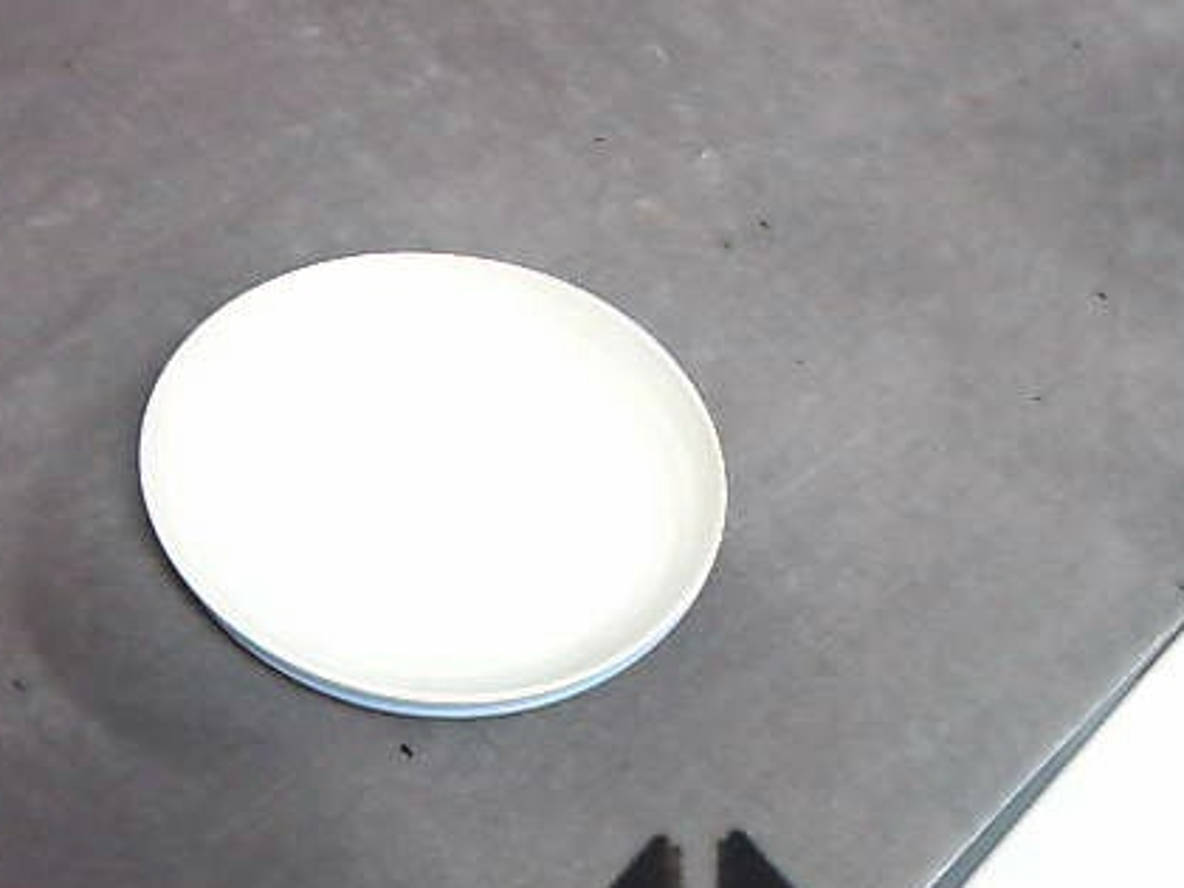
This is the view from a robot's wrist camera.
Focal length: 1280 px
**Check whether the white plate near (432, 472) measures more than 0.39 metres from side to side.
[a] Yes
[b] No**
b

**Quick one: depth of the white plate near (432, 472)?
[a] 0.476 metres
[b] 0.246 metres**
a

